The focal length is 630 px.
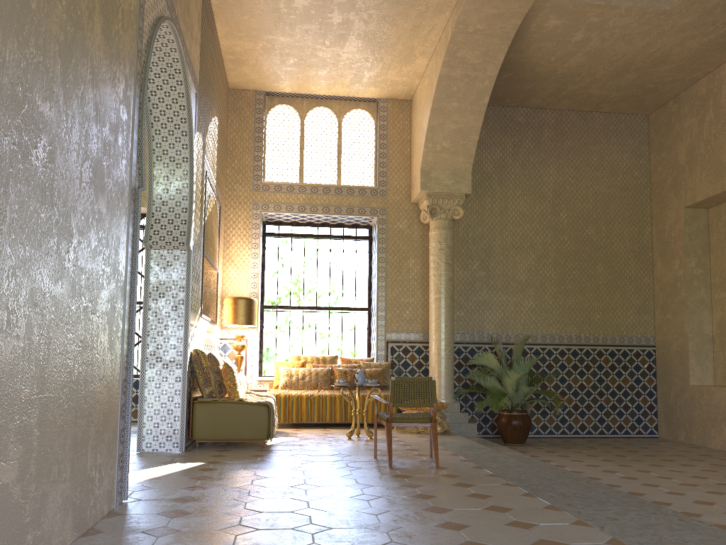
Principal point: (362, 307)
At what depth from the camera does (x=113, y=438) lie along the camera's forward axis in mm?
5716

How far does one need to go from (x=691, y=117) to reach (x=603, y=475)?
9319 mm

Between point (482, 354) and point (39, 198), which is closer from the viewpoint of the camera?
point (39, 198)

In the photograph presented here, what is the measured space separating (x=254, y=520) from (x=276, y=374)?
890 centimetres

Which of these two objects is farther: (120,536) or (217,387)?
(217,387)

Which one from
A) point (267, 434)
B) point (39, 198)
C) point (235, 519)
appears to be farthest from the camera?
point (267, 434)

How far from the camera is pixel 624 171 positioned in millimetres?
16239

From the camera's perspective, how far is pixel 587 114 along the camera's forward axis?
53.4ft

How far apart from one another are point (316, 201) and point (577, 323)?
7163mm

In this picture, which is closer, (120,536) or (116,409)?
(120,536)

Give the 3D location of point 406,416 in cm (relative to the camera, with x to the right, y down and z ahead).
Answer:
(62, 154, 889)

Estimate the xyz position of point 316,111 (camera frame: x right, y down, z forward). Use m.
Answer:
(-1.16, -4.92, 15.72)

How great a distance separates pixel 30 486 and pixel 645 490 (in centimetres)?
802

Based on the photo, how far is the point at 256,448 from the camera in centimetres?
1005

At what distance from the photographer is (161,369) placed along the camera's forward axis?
960 centimetres

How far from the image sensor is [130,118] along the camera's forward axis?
6053 millimetres

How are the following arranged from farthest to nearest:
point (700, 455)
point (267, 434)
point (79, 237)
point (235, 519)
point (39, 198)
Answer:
1. point (700, 455)
2. point (267, 434)
3. point (235, 519)
4. point (79, 237)
5. point (39, 198)

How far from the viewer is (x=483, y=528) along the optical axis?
5269 mm

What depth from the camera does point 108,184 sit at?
5.38 meters

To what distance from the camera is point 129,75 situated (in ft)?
19.7

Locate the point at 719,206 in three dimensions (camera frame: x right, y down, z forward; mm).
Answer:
(8280, -2339, 14590)

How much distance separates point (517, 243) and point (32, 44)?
13323 millimetres

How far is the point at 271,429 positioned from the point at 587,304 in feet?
30.6
